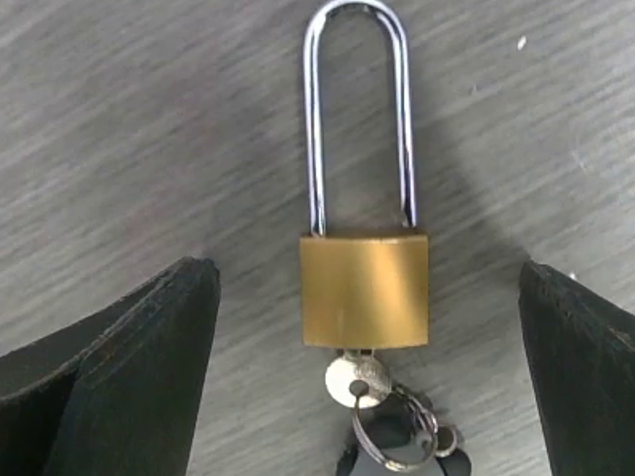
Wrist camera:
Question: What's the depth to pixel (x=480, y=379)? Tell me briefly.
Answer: 158mm or so.

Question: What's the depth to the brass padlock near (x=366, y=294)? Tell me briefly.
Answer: 143mm or so.

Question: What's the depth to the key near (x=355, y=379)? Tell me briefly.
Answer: 156mm or so.

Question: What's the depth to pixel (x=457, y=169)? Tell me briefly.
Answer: 145mm or so.

